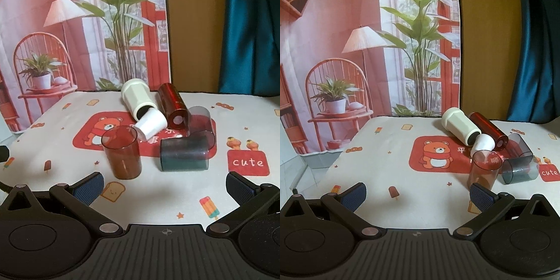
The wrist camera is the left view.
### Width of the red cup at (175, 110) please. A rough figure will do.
about 6cm

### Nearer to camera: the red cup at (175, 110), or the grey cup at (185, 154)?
the grey cup

